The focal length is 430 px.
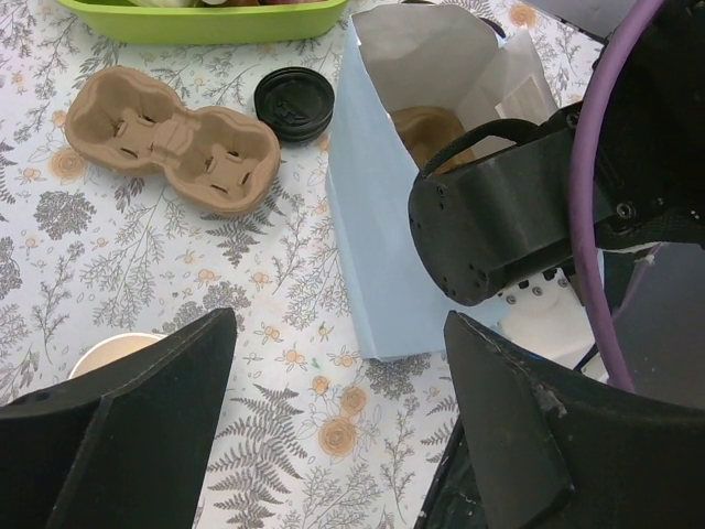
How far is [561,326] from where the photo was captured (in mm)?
272

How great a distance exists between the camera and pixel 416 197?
184 millimetres

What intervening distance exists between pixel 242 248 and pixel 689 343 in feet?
1.849

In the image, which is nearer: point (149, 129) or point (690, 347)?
point (149, 129)

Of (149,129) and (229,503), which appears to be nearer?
(229,503)

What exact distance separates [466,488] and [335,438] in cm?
15.6

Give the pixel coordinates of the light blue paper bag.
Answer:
(375, 254)

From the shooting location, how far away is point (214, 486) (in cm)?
43.6

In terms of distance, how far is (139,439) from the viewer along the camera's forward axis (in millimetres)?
81

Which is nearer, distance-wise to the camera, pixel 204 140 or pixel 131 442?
pixel 131 442

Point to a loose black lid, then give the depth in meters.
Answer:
[294,105], 0.508 meters

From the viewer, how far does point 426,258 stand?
0.648ft

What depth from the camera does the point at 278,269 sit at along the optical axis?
0.490 meters

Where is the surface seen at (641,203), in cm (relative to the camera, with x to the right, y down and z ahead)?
(10.9, -2.4, 15.7)

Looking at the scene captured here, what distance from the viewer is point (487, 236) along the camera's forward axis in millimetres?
151

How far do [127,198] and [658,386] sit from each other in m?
0.667

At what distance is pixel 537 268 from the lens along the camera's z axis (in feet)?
0.560

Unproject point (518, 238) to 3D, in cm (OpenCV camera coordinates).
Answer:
(5.9, -1.0, 14.6)

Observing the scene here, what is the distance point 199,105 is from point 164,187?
11.2cm
